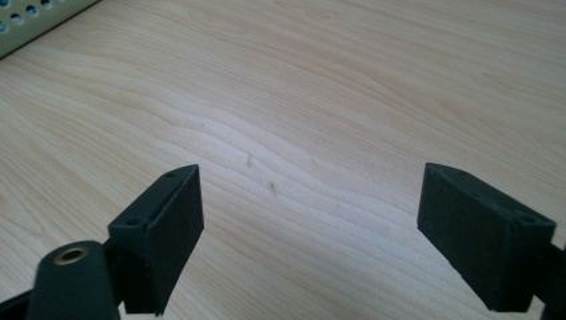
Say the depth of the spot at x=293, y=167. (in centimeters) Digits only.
20.4
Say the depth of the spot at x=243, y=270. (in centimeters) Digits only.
16.8
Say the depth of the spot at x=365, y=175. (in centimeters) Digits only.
20.1
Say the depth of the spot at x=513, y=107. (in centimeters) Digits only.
23.4
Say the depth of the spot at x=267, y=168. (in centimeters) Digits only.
20.4
